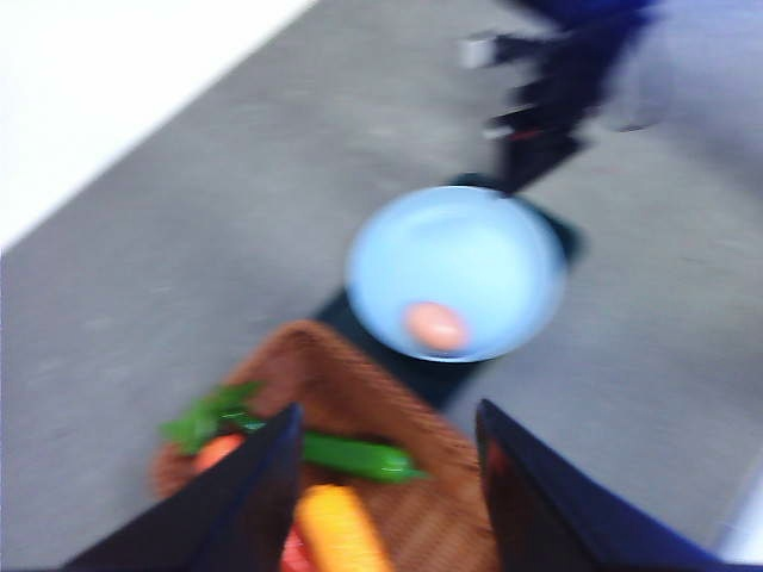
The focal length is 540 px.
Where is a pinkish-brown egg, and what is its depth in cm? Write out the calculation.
Position in the image: (435, 327)
Endpoints: (406, 311), (466, 341)
Size in the image = √((466 − 406)² + (341 − 311)²) = 67 px
Actual size ≈ 6.5 cm
Depth = focal length × actual size / size in the image = 540 × 6.5 / 67 = 52.4 cm
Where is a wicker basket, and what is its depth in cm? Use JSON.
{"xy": [433, 524], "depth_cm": 44.5}
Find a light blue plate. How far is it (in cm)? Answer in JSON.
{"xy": [467, 249], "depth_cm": 58.0}
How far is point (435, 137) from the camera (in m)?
0.677
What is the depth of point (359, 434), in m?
0.492
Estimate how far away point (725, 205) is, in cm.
56.5
